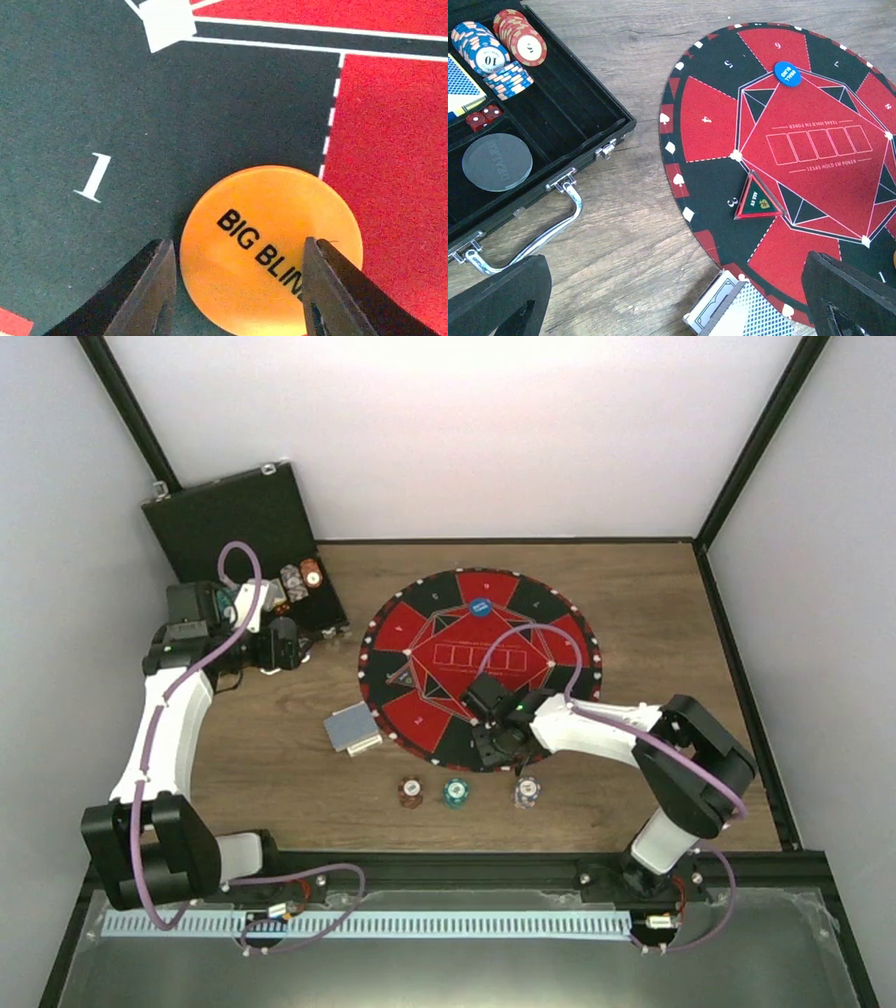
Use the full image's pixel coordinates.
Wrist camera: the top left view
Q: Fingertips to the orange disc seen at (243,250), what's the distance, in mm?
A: Roughly 3 mm.
